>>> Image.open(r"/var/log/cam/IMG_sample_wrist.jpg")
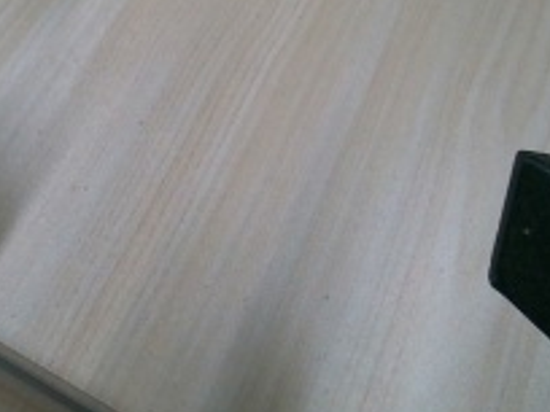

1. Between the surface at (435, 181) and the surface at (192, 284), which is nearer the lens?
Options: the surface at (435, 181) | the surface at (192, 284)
the surface at (192, 284)
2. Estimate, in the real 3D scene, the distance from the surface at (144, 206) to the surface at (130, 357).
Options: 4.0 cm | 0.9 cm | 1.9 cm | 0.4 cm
4.0 cm
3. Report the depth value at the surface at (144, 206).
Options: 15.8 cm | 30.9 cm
15.8 cm
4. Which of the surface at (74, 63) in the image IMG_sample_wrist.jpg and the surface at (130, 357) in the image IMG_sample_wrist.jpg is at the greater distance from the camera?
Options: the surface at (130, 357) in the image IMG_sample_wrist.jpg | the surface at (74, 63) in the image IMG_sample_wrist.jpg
the surface at (74, 63) in the image IMG_sample_wrist.jpg
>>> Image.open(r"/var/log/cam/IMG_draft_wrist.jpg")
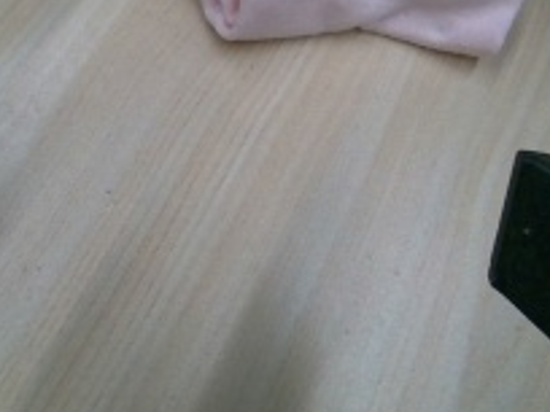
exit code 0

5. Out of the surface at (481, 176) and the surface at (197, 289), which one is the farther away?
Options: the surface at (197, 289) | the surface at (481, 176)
the surface at (481, 176)
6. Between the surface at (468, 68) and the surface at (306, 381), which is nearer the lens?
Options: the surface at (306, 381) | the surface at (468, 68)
the surface at (306, 381)
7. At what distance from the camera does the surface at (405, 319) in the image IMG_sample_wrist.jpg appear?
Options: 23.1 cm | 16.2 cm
16.2 cm
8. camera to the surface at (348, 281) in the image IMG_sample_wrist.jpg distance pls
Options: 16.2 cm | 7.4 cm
16.2 cm
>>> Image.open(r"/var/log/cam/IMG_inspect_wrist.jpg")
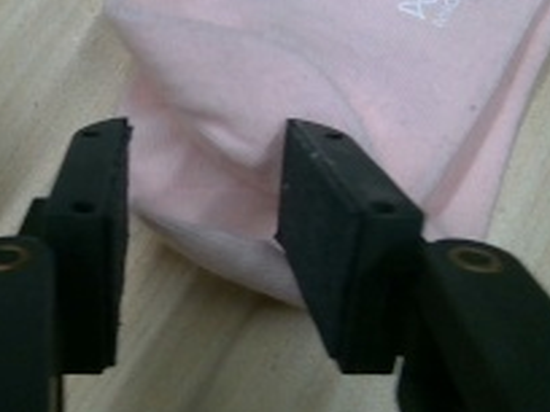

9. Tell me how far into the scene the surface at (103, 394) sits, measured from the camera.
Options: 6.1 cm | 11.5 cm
11.5 cm
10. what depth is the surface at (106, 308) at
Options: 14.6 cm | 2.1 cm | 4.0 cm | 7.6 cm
7.6 cm
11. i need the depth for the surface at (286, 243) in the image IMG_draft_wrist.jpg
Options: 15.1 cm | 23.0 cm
15.1 cm
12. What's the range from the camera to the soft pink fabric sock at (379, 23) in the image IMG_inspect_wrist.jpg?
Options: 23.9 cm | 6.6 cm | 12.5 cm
12.5 cm
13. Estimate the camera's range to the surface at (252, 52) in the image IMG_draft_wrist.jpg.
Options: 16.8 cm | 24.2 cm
16.8 cm
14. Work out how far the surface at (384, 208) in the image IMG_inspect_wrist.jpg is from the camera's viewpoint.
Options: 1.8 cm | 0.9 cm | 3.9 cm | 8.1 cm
8.1 cm
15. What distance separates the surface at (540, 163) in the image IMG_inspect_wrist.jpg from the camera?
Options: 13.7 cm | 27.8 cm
13.7 cm
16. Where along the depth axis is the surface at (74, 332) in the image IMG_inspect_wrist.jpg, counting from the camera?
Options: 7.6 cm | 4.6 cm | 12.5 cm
7.6 cm
